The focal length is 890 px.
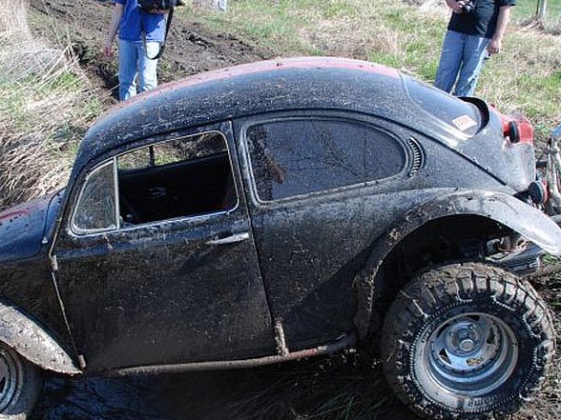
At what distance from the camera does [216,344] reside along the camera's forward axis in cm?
478

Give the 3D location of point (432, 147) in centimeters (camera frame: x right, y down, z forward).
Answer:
(78, -32, 459)

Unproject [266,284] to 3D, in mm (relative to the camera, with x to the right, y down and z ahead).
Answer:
(-73, 387, 4620)

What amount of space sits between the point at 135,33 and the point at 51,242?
4934 mm

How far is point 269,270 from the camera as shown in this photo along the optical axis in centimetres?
459

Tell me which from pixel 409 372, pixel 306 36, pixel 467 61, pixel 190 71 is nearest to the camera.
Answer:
pixel 409 372

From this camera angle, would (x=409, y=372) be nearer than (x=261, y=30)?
Yes

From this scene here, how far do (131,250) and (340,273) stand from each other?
1.11 metres

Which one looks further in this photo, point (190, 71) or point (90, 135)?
point (190, 71)

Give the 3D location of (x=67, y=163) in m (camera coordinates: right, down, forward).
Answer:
(-2.13, -0.47, 8.81)

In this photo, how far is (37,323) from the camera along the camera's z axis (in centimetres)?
496

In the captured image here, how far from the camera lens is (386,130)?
457cm

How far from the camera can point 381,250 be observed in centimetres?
448

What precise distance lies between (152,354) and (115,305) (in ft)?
1.12

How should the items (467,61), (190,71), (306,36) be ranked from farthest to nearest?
(306,36)
(190,71)
(467,61)

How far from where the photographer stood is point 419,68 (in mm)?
13715

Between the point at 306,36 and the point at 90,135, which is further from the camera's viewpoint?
the point at 306,36

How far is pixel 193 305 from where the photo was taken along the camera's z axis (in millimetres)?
4703

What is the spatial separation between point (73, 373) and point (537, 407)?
2.55m

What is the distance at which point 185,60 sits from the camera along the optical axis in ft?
44.2

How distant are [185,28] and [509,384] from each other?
13.4 meters

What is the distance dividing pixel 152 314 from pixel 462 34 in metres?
5.32

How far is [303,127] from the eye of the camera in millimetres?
4576
